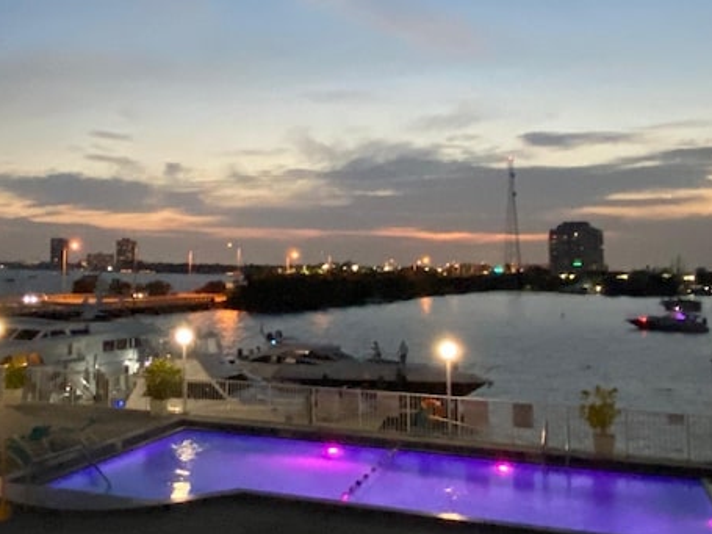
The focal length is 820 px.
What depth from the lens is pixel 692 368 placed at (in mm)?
58720

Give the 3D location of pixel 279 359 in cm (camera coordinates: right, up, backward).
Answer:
(-397, -481, -4306)

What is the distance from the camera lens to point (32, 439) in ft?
37.2

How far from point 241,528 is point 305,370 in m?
32.2

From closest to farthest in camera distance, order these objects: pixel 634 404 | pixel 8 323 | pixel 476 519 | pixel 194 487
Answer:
pixel 476 519
pixel 194 487
pixel 8 323
pixel 634 404

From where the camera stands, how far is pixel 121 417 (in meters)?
14.6

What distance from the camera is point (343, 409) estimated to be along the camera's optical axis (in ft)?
66.2

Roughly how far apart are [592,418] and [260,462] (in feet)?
16.3

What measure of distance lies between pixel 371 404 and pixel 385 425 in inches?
49.5

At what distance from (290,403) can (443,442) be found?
36.4 ft

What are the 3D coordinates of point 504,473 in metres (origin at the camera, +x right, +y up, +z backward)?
(2.10, -2.91, -11.53)

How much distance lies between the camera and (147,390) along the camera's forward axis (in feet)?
50.0

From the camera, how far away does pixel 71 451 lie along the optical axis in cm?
1121

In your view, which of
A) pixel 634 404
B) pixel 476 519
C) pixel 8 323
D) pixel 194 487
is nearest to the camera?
pixel 476 519

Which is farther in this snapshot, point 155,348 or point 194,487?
point 155,348

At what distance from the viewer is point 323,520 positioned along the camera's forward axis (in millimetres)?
8567

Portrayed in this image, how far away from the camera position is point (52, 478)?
10.5 meters

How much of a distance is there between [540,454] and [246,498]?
459cm

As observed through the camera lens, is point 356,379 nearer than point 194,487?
No

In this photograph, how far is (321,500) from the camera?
8.99 m

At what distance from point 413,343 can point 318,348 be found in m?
34.2

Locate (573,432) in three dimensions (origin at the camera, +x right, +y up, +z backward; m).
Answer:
(6.58, -5.01, -24.60)

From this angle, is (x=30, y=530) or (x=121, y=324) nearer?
(x=30, y=530)
